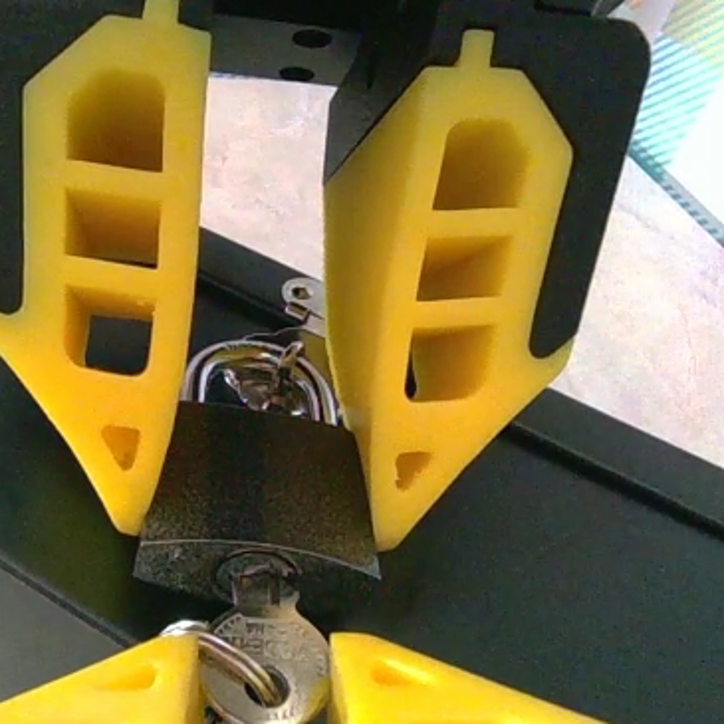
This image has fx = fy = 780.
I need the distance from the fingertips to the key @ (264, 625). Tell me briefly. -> Around 7 mm, I'd say.
